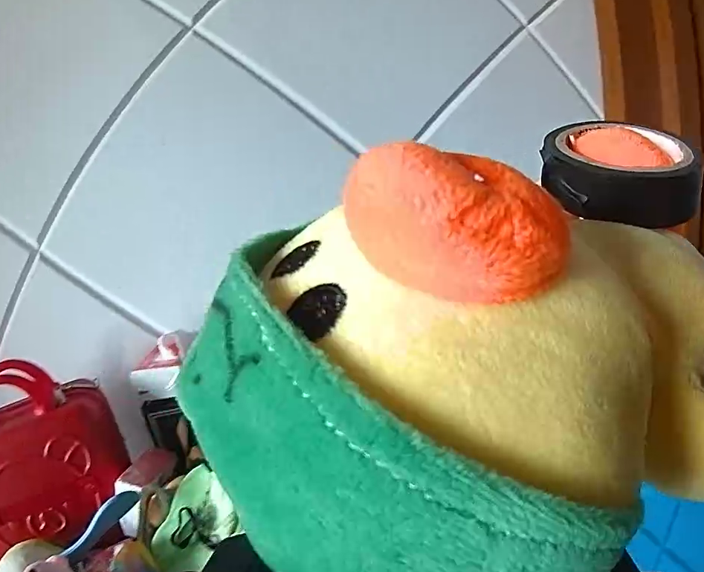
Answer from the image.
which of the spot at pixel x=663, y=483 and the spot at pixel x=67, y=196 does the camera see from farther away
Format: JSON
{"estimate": "spot at pixel x=67, y=196"}

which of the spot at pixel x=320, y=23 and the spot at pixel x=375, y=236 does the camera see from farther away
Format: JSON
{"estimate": "spot at pixel x=320, y=23"}

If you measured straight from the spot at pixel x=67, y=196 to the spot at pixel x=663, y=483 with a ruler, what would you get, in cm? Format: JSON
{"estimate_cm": 77.3}

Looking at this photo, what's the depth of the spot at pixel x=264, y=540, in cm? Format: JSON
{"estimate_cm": 7.7}

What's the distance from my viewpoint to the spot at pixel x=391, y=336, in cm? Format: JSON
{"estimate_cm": 7.1}

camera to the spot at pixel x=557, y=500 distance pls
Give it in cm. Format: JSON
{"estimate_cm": 5.7}

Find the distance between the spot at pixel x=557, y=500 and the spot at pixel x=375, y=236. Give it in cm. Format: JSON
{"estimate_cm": 5.2}

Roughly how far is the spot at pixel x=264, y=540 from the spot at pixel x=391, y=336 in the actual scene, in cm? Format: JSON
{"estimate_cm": 4.7}

